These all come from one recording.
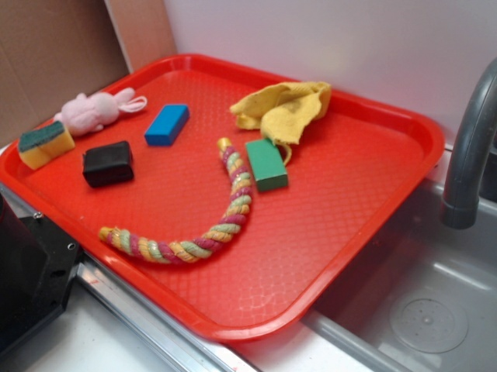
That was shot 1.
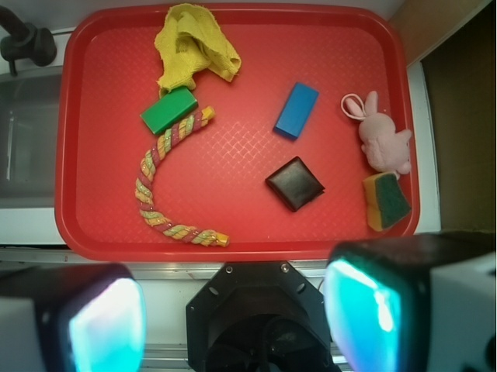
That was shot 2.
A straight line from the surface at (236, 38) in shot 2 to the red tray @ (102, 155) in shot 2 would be 20.8 cm long.
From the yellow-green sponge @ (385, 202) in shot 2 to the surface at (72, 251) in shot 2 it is 34.7 cm.
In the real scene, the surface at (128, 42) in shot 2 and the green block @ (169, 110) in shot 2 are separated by 10.8 cm, point to point.
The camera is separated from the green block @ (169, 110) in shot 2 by 27.7 cm.
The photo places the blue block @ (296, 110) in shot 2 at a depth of 28.3 cm.
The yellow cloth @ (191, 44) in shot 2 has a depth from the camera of 27.1 cm.
